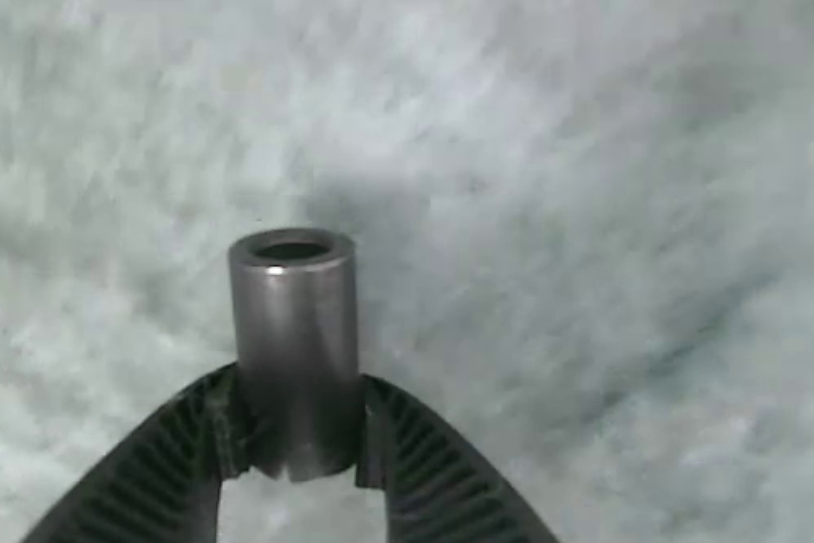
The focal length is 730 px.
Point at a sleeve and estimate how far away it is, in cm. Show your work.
Location: (293, 330)
Opposite edges: (290, 227), (303, 481)
Apparent span = sqrt((303 - 290)^2 + (481 - 227)^2) = 254 px
Actual span: about 3.8 cm
Depth = focal length * actual span / apparent span = 730 * 3.8 / 254 = 10.9 cm
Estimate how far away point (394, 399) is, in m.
0.114
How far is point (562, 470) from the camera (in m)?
0.137
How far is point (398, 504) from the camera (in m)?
0.094
